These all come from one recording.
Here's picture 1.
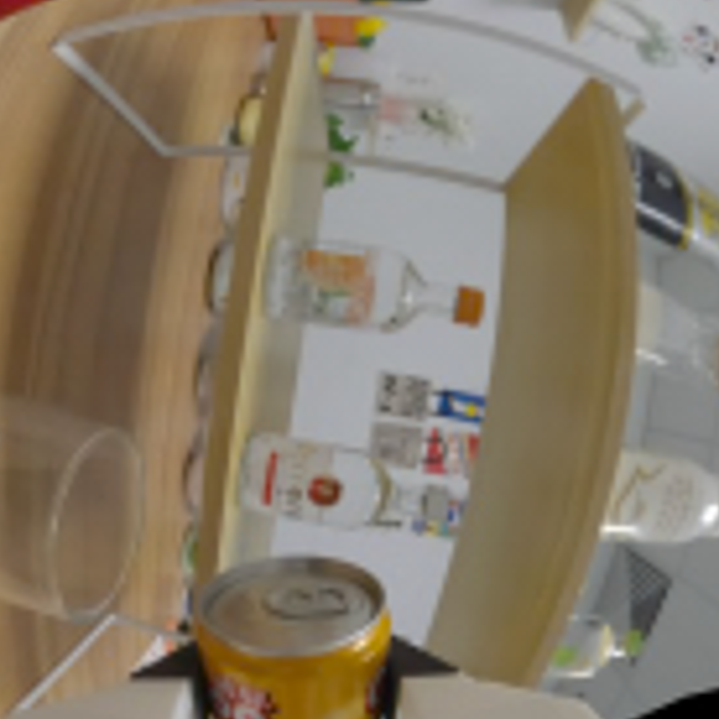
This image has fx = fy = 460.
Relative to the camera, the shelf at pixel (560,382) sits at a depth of 0.238 m.
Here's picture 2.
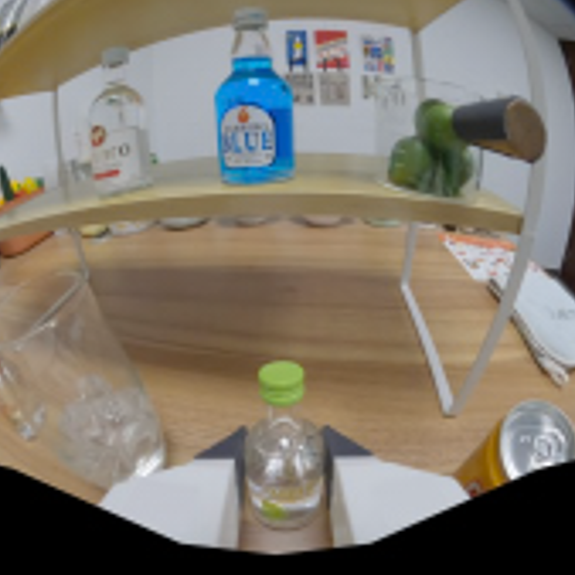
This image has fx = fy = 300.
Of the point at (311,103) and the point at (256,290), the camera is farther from the point at (311,103).
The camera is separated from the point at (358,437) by 0.186 m.
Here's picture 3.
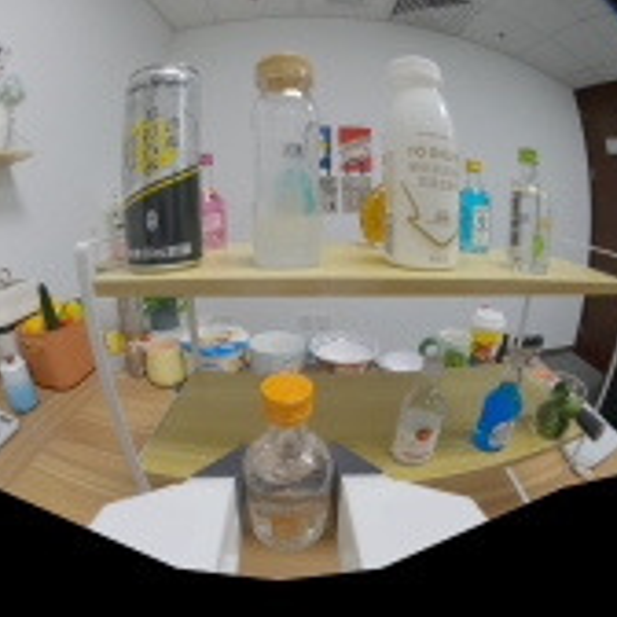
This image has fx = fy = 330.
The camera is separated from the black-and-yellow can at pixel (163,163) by 0.168 m.
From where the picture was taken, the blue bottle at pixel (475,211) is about 0.281 m away.
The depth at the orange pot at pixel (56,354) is 0.524 m.
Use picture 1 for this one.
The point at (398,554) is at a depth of 1.990 m.
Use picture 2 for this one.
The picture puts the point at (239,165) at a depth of 0.131 m.
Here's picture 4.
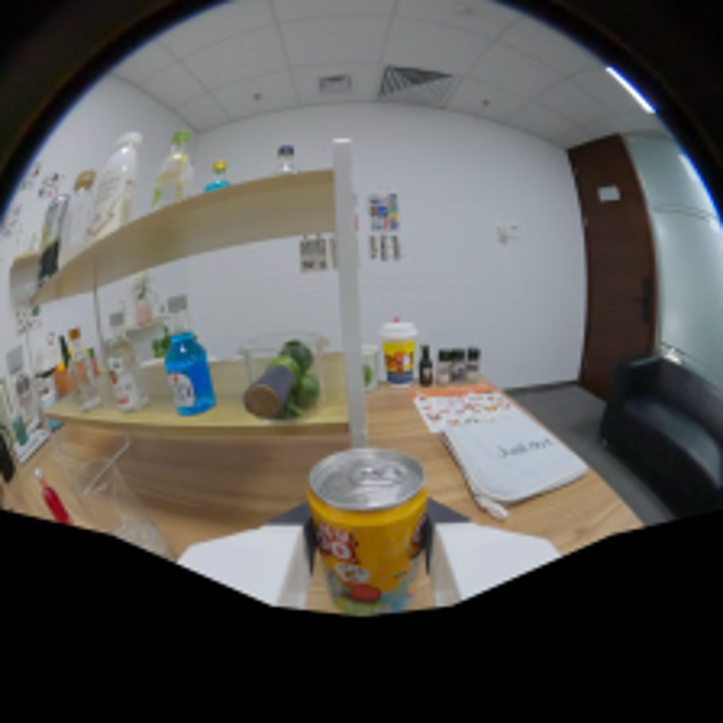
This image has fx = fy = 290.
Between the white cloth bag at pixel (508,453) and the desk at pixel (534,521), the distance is 0.122 m.
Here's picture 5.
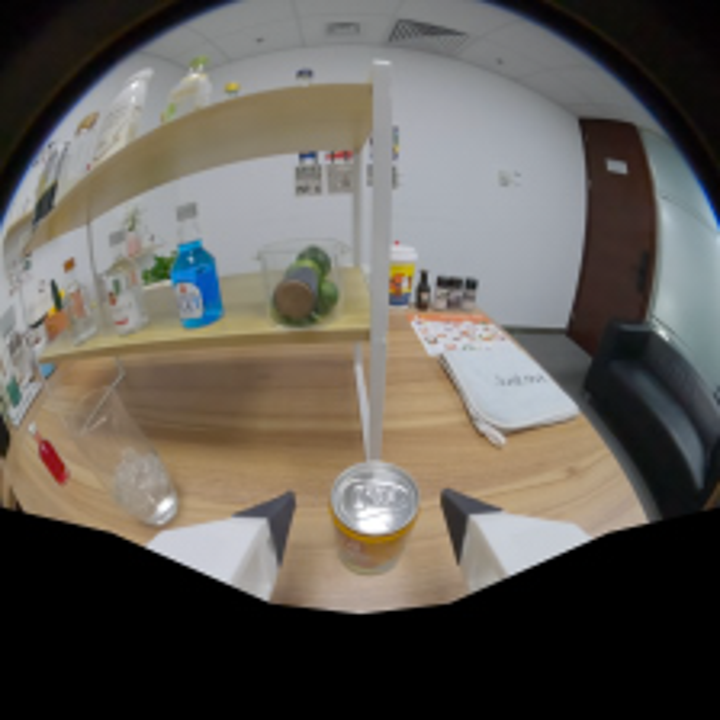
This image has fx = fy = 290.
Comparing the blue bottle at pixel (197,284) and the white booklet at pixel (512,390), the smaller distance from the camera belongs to the blue bottle.
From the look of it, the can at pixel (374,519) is 0.137 m from the camera.
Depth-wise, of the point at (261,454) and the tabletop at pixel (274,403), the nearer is the point at (261,454).
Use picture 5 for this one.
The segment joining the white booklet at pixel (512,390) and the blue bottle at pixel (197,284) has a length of 0.396 m.
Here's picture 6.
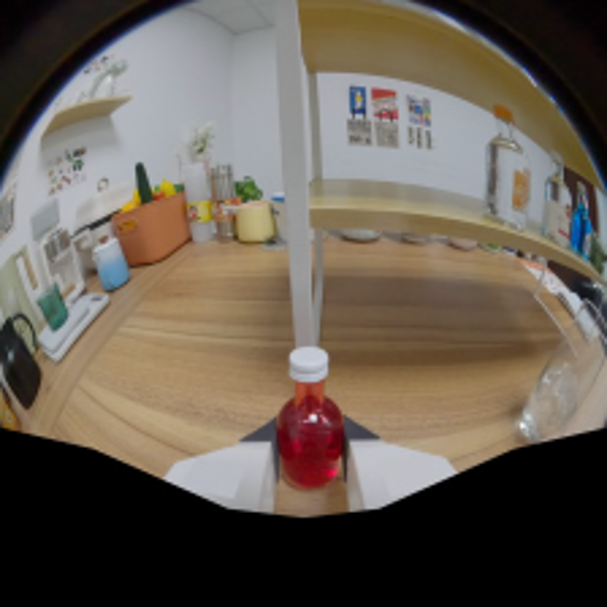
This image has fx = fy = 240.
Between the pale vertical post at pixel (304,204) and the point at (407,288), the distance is 0.289 m.
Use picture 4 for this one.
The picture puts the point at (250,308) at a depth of 1.911 m.
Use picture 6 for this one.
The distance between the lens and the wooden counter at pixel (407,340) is 0.252 m.
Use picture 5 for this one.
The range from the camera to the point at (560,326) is 2.324 m.
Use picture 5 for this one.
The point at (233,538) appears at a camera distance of 0.074 m.
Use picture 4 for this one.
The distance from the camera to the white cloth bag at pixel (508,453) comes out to 0.348 m.
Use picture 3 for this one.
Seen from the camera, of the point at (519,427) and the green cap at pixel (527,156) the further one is the point at (519,427).
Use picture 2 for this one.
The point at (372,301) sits 0.336 m from the camera.
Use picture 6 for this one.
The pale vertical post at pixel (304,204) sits 0.105 m from the camera.
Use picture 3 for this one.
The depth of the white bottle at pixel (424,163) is 0.172 m.
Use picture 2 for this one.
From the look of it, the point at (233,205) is 0.127 m from the camera.
